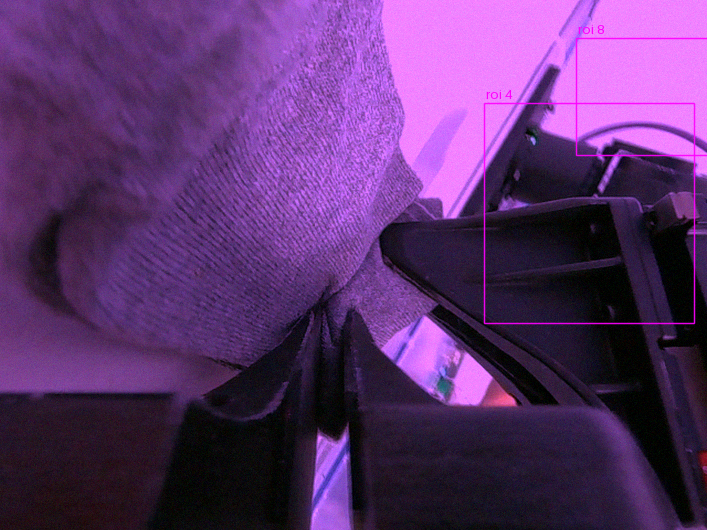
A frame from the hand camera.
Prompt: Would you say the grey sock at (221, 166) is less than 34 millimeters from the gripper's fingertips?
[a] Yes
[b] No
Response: b

